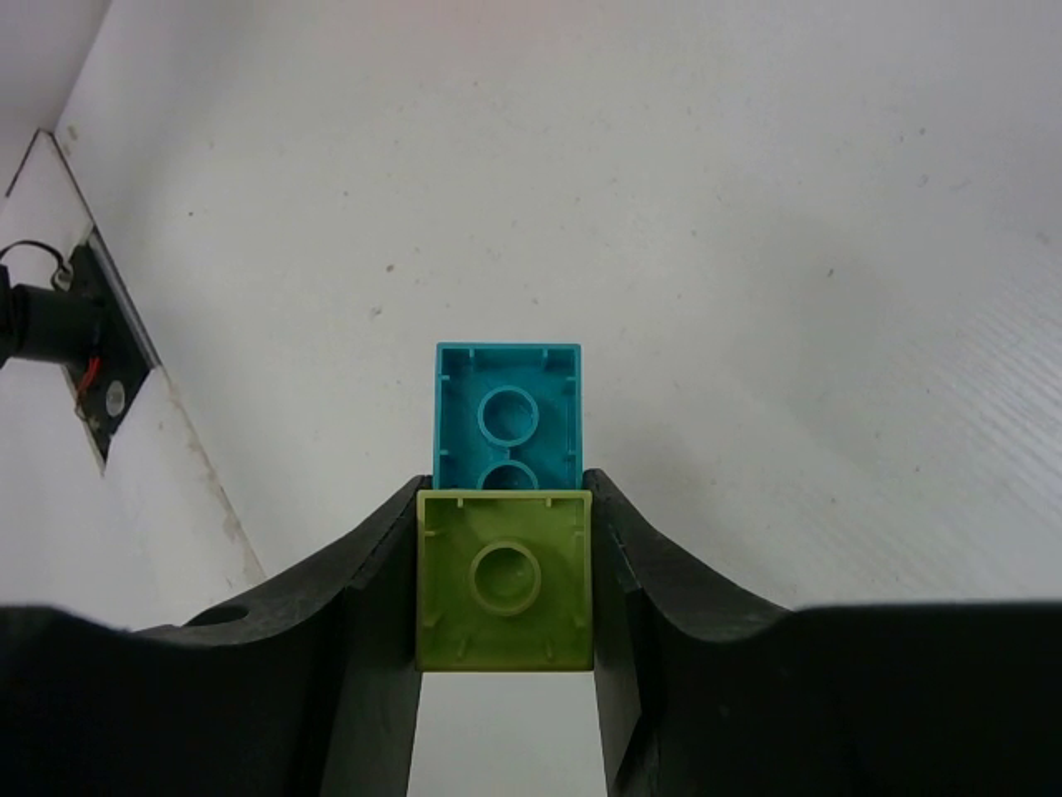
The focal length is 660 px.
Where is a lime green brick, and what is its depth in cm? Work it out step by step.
Location: (503, 555)
Edge pixels: (504, 490), (504, 669)
Span in pixels = 669 - 490 = 179 px
Real span ≈ 3.1 cm
Depth = focal length × real span / span in pixels = 660 × 3.1 / 179 = 11.4 cm
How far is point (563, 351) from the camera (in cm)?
14.4
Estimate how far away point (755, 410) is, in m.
0.262
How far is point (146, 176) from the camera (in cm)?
56.5
